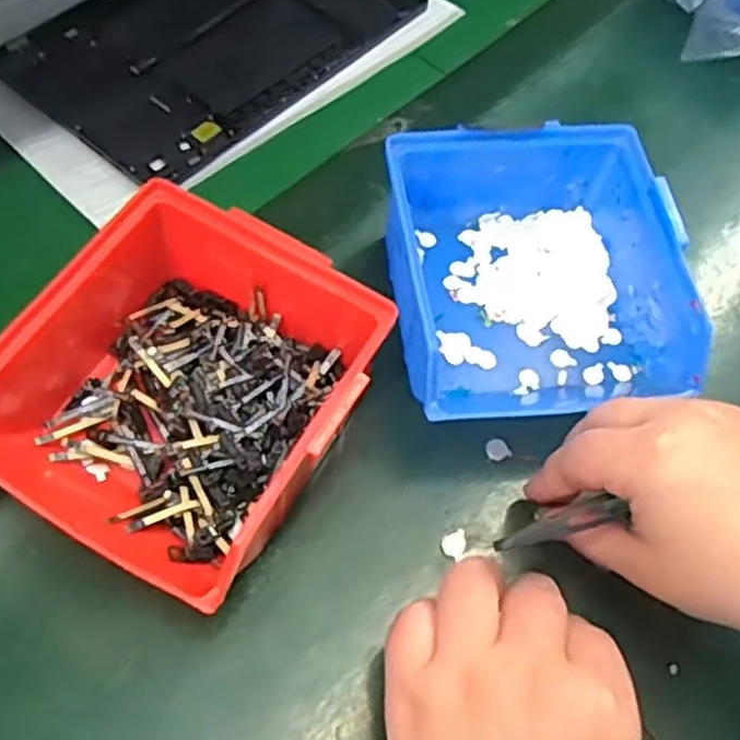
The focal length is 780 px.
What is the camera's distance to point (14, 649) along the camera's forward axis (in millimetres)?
295

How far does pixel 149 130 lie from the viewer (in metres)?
0.44

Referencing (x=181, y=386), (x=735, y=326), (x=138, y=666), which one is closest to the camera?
(x=138, y=666)

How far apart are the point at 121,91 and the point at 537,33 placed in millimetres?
263

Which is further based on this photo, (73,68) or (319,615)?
(73,68)

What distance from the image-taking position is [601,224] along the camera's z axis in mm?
400

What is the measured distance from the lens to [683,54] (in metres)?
0.50

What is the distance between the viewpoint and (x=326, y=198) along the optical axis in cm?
41.1

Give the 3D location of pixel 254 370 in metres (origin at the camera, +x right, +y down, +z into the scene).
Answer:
(-0.050, 0.000, 0.337)

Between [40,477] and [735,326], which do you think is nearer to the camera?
[40,477]

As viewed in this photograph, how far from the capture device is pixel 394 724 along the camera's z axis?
0.25m

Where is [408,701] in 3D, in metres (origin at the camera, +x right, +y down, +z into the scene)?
(0.012, 0.106, 0.250)

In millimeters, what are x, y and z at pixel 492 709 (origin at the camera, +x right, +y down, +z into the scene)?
(37, 102, 236)

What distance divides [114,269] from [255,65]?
190mm

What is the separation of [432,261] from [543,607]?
195mm

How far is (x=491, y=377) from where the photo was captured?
0.37m

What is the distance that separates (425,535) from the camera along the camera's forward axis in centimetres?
33.2

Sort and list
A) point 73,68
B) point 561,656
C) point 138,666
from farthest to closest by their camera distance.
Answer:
point 73,68 → point 138,666 → point 561,656

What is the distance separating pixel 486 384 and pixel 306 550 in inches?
4.52

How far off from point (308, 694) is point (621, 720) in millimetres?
115

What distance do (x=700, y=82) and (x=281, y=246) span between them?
0.33m

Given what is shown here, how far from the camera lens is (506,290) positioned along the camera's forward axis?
1.285 feet
